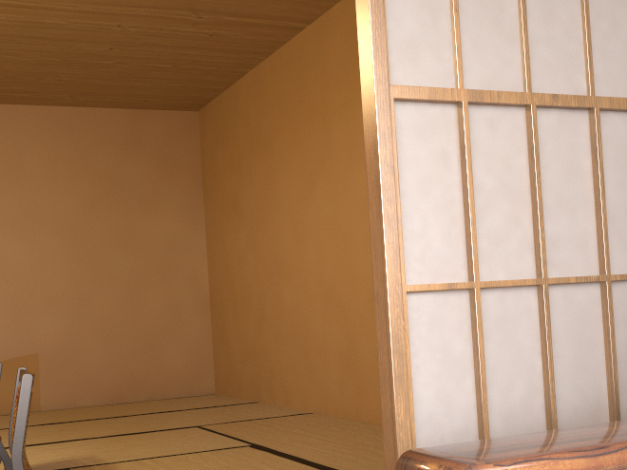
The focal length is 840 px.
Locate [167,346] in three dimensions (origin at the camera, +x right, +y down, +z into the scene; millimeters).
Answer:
(-1253, 953, 7129)

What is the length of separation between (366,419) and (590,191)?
2.40 metres

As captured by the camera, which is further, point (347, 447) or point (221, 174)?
point (221, 174)

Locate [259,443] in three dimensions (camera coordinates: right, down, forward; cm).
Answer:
(-28, 109, 434)

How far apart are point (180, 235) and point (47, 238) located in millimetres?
1147

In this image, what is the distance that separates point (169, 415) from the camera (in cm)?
584

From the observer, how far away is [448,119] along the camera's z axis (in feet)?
9.64

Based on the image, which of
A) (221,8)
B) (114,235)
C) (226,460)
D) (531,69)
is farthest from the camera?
(114,235)

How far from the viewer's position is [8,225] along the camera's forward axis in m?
6.65

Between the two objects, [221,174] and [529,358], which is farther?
[221,174]

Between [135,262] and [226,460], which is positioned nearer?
[226,460]

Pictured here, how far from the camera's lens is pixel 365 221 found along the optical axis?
490 cm

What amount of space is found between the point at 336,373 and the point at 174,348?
7.68 ft

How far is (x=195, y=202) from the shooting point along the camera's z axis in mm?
7383

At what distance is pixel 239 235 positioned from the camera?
666 cm

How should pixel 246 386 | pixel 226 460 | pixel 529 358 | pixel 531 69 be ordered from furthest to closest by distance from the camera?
pixel 246 386 > pixel 226 460 > pixel 531 69 > pixel 529 358

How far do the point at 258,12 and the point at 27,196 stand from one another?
272 centimetres

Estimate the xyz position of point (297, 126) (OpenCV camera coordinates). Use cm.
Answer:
(-11, -72, 568)

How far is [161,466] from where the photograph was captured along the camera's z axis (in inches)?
150

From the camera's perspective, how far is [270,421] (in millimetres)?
5250

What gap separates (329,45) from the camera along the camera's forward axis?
527 centimetres

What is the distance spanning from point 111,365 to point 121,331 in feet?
0.95

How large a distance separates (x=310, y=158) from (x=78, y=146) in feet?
8.00
